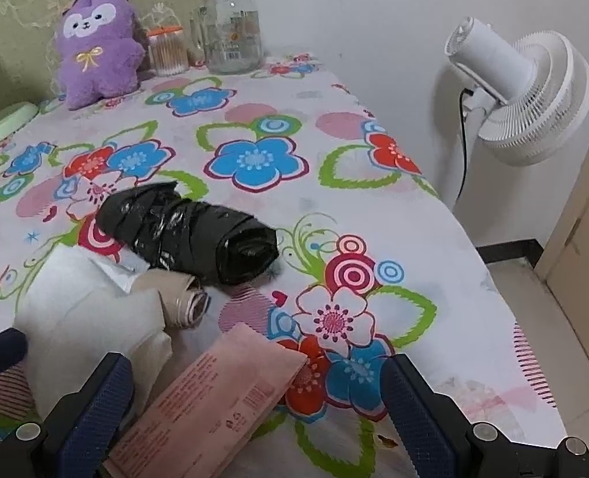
The actual distance between the spot at pixel (x=283, y=164) and the pink packet at (x=205, y=416) is close to 197 mm.
The actual distance between the small beige roll at (x=180, y=297) and the spot at pixel (x=551, y=369) is close to 1174 mm.
The actual distance between the spot at pixel (x=449, y=121) and the spot at pixel (x=151, y=102) is close to 641 mm.
The actual distance between the spot at pixel (x=167, y=327) and the spot at pixel (x=422, y=75) is close to 711 mm.
The front-to-back separation from the small beige roll at (x=180, y=297) back to the spot at pixel (x=449, y=121) is 583 mm.
Measured from the camera, the spot at pixel (x=151, y=102) is 410 mm away.
